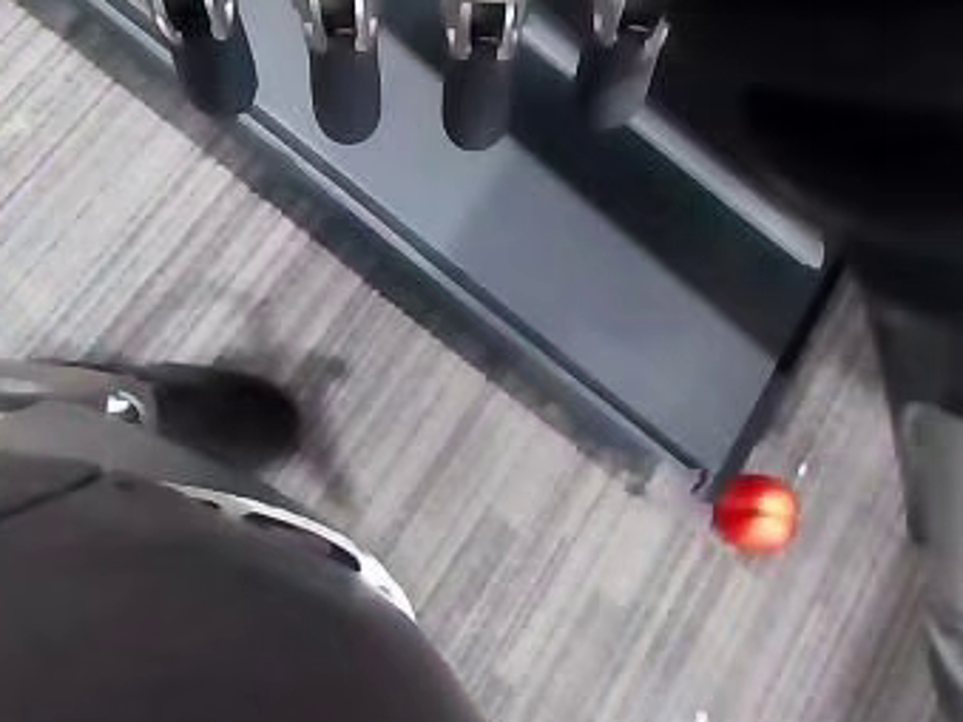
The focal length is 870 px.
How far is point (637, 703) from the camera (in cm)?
64.2
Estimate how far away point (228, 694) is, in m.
0.12
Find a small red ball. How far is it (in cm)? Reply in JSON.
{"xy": [754, 510], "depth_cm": 64.2}
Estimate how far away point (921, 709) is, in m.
0.72
